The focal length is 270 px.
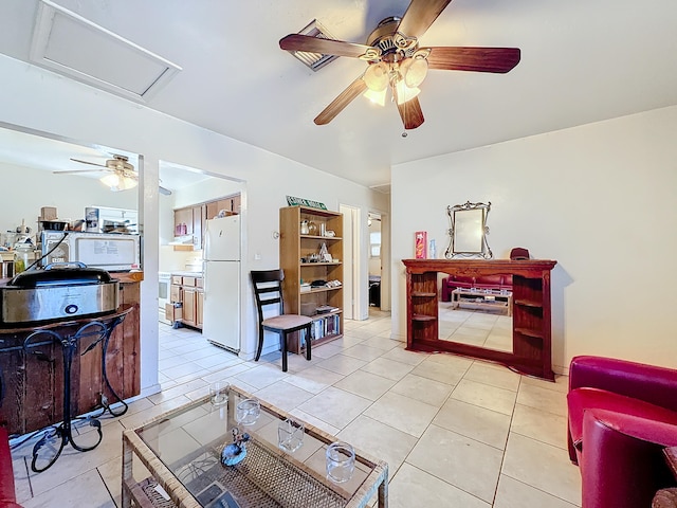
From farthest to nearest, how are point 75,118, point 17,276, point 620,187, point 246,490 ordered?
point 620,187, point 75,118, point 17,276, point 246,490

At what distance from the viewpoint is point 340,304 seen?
159 inches

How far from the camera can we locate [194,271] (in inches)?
196

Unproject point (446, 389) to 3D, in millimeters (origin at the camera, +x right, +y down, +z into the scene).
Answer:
(972, 1218, 2408)

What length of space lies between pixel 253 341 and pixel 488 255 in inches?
117

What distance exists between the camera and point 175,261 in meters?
5.29

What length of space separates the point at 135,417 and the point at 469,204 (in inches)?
152

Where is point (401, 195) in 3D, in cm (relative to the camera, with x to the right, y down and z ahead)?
(90, -83, 382)

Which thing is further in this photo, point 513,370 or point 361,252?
point 361,252

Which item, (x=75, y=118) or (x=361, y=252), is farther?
(x=361, y=252)

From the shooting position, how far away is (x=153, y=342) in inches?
94.6

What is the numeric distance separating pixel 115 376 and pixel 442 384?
9.19ft

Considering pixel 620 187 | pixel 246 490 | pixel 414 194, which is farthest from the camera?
pixel 414 194

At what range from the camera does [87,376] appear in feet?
6.66

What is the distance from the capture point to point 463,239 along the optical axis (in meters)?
3.33

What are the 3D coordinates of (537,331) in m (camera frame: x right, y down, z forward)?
(2.09, 0.82, 2.82)

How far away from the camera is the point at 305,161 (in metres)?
3.68

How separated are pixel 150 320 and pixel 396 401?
223 centimetres

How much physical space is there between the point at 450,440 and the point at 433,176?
2946 millimetres

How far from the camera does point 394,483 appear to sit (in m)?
1.43

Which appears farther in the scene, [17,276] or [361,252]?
[361,252]

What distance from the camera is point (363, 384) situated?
2508mm

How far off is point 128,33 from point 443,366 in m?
3.68
